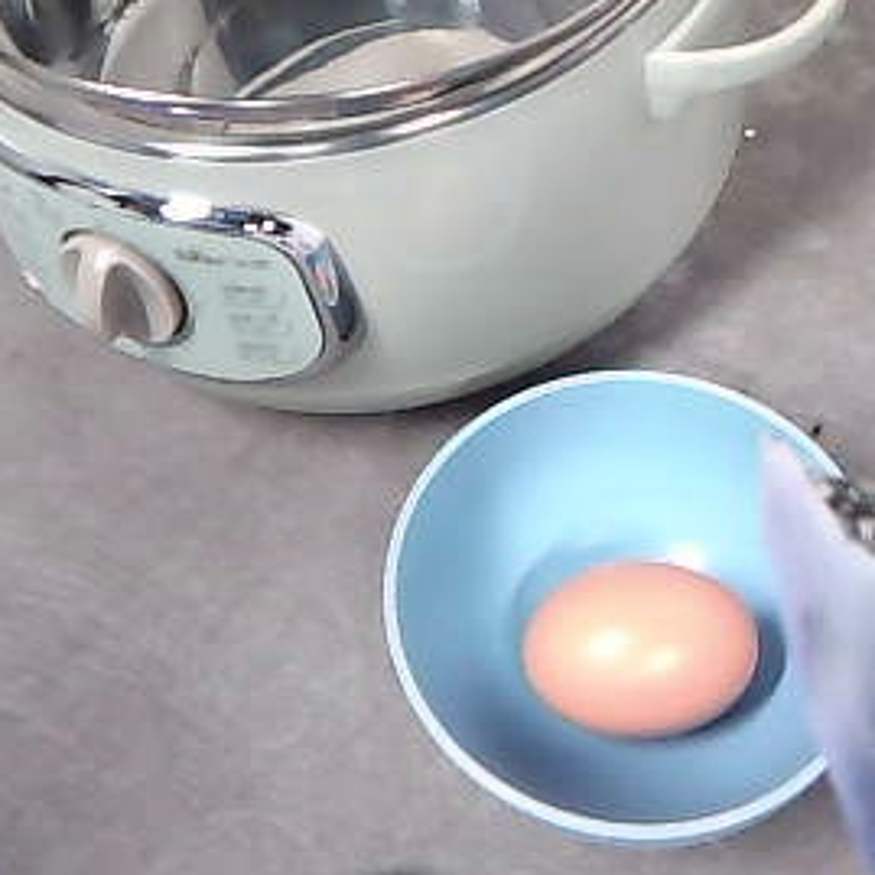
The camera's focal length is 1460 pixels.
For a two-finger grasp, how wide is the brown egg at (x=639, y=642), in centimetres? Around 4.2 centimetres across.
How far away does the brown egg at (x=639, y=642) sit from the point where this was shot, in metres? 0.364 metres or so.
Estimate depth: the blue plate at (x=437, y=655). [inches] Looks like 14.5 inches.
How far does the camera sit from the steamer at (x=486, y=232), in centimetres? About 37.8 centimetres from the camera.
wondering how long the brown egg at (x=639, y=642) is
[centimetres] I'd put the brown egg at (x=639, y=642) at 5.9 centimetres.
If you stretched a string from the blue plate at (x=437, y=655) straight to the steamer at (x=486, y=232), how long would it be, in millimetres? ~108 millimetres
